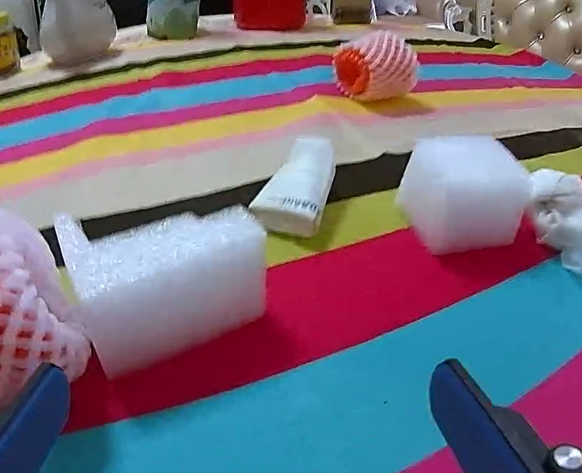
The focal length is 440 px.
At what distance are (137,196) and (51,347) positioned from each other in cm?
17.7

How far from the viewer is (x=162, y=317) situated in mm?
171

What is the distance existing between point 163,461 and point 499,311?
18.6cm

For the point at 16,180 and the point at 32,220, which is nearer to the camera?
the point at 32,220

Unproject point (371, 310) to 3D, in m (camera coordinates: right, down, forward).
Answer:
(0.042, 0.038, 0.221)

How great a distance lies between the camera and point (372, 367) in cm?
19.3

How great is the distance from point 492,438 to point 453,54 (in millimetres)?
760

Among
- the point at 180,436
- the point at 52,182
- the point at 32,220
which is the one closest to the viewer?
the point at 180,436

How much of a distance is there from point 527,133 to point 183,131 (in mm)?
367

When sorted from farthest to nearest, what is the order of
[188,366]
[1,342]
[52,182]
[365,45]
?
[365,45]
[52,182]
[188,366]
[1,342]

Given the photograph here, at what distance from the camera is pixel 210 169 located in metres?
0.330

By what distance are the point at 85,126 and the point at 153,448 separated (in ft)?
1.134

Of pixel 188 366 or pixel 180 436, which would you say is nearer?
pixel 180 436

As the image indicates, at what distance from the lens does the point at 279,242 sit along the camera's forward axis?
264mm

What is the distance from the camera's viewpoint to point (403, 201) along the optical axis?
0.286 meters

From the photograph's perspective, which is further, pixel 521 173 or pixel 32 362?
pixel 521 173

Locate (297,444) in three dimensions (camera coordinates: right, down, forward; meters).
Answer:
(0.004, 0.082, 0.160)

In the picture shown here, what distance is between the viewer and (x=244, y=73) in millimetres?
530

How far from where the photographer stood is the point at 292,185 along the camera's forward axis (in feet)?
0.884

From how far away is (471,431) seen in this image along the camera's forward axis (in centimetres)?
9.1

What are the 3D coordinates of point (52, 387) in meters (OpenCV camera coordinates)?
(-0.062, 0.040, 0.098)

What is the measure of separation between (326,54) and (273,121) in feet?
0.898

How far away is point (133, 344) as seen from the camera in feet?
0.556
